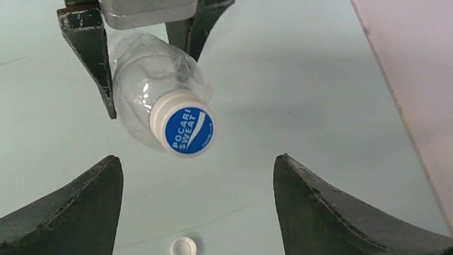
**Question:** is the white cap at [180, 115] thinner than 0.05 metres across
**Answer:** Yes

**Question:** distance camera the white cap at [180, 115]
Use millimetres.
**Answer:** 188

